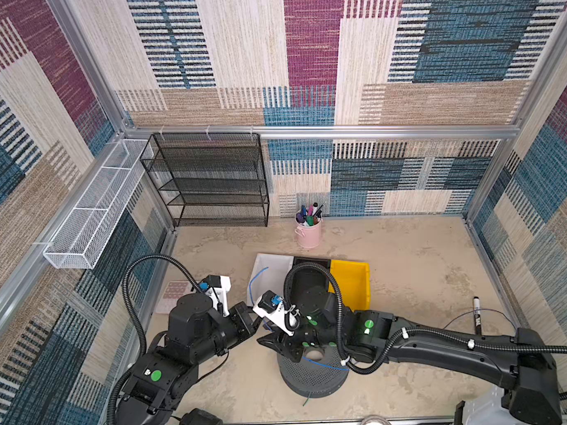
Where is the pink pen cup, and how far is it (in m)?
(308, 237), 1.095 m
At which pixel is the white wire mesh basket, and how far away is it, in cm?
(79, 243), 71.2 cm
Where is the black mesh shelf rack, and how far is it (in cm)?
(206, 179), 112.8 cm
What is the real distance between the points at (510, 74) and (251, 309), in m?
0.95
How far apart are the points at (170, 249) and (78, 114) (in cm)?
51.1
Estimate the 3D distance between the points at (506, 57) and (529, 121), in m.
0.21
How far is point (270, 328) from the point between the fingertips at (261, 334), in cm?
2.3
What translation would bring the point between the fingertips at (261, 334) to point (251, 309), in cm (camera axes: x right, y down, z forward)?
-0.6, -6.9, -8.2
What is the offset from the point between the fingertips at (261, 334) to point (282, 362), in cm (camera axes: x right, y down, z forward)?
3.5, 10.7, 12.5
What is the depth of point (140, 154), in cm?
87.6
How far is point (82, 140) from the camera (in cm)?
80.2
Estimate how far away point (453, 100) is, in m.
0.93
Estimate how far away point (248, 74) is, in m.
0.85
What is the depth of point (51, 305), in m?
0.69
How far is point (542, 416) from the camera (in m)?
0.44
